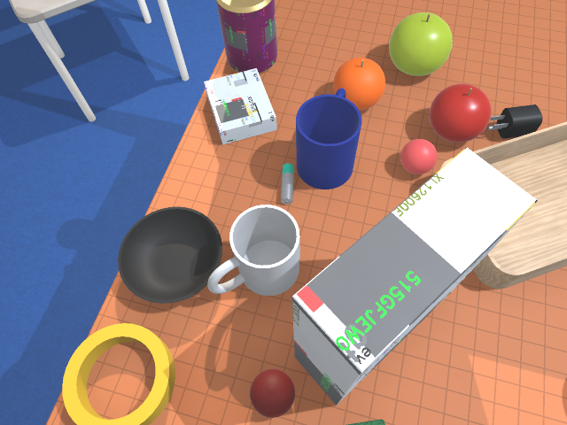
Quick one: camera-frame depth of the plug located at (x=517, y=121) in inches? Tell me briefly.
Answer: I'd estimate 21.8 inches.
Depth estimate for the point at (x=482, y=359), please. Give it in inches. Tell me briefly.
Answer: Somewhere near 18.0 inches.
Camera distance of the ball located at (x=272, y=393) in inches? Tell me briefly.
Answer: I'd say 16.1 inches.
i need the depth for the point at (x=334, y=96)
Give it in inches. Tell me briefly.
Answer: It's roughly 20.1 inches from the lens.
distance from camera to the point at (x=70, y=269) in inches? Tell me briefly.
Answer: I'd say 55.3 inches.
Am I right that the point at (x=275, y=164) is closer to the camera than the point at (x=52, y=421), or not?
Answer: No
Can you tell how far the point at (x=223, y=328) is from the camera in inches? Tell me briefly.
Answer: Its depth is about 18.9 inches.
